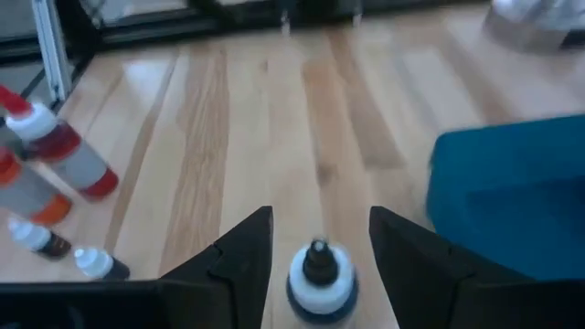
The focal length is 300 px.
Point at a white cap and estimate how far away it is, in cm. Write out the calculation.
Location: (29, 234)
Edges: (23, 244), (31, 223)
Size in pixels = √((31 − 23)² + (244 − 223)²) = 22 px
Actual size ≈ 1.7 cm
Distance from the camera = focal length × actual size / size in pixels = 300 × 1.7 / 22 = 23.2 cm
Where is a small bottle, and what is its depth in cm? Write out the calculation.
Location: (101, 266)
Edges: (76, 264), (122, 264)
Size in pixels = 122 − 76 = 46 px
Actual size ≈ 3.1 cm
Distance from the camera = focal length × actual size / size in pixels = 300 × 3.1 / 46 = 20.2 cm
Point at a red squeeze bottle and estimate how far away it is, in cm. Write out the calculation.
Location: (56, 143)
Edges: (38, 156), (69, 125)
Size in pixels = √((69 − 38)² + (156 − 125)²) = 44 px
Actual size ≈ 3.3 cm
Distance from the camera = focal length × actual size / size in pixels = 300 × 3.3 / 44 = 22.5 cm
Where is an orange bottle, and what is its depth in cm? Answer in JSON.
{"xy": [31, 197], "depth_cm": 24.5}
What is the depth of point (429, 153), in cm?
27.8
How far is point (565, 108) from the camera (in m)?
0.295
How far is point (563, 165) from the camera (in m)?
0.231
